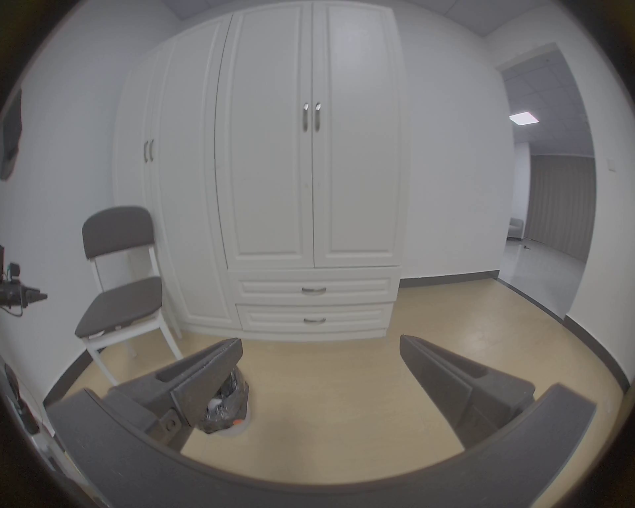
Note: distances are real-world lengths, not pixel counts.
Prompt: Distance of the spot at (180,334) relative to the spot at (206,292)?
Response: 40.6 centimeters.

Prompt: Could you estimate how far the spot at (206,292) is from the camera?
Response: 77.9 centimeters.

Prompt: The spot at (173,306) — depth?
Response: 81.8 centimeters.

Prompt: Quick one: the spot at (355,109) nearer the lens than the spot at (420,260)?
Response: Yes.

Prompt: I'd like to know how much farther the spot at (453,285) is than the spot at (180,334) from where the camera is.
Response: 56.7 centimeters.

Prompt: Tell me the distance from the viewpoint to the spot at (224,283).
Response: 76.1 centimeters.

